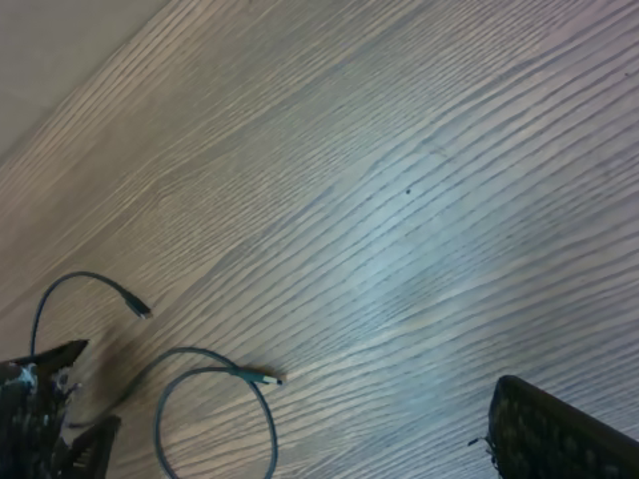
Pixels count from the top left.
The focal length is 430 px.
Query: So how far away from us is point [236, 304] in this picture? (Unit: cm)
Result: It's 38.3 cm away.
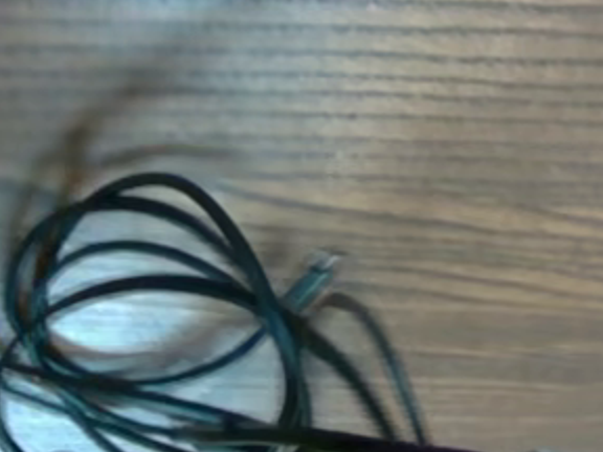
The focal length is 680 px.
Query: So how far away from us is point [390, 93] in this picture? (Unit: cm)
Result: It's 24.5 cm away.
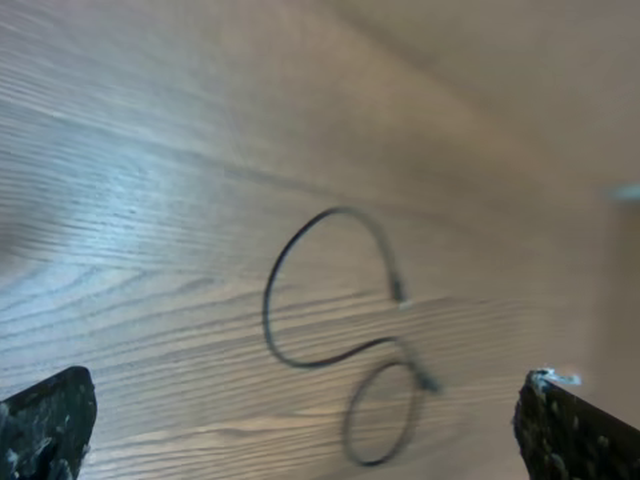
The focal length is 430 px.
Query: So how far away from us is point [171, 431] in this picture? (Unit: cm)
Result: It's 32.6 cm away.
